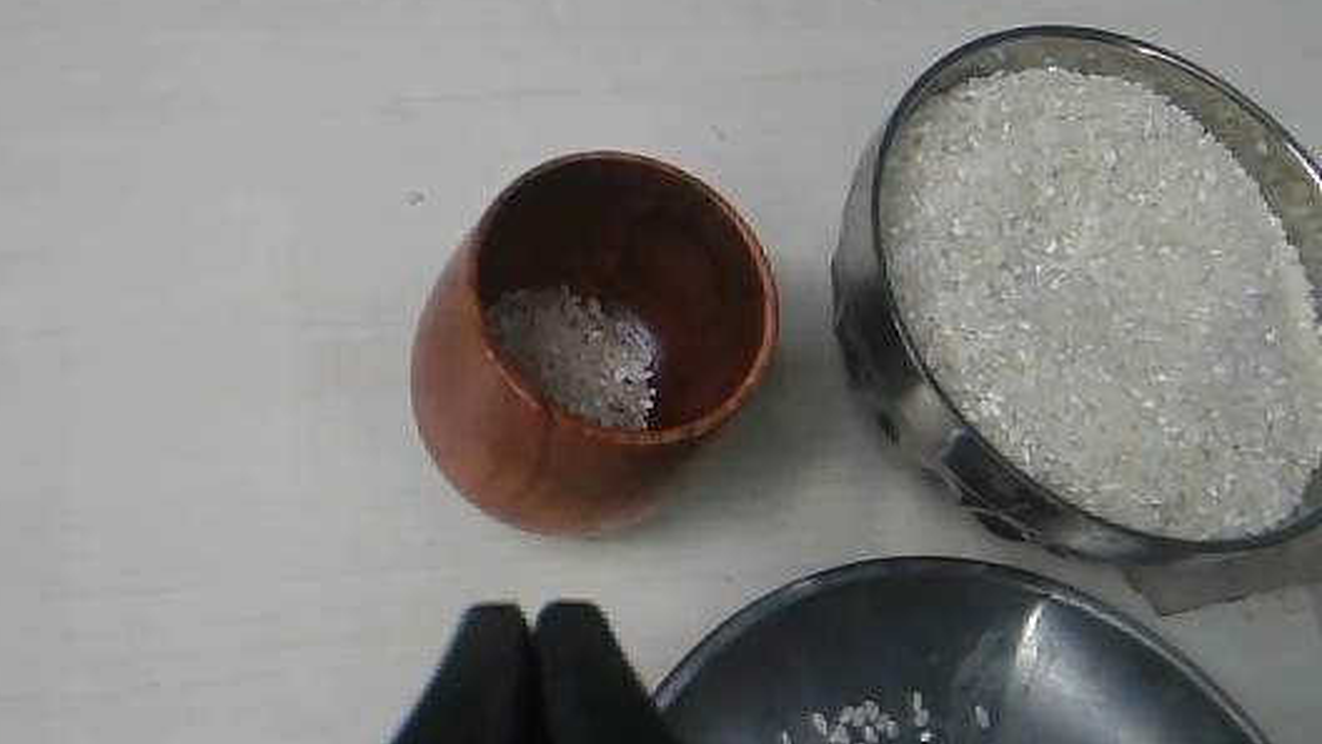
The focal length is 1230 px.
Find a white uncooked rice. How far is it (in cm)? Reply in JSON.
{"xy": [1102, 286], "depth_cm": 30.3}
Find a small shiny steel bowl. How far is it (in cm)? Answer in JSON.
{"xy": [890, 377], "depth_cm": 28.3}
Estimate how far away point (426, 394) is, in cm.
26.8
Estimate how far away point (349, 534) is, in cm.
29.6
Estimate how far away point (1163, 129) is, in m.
0.327
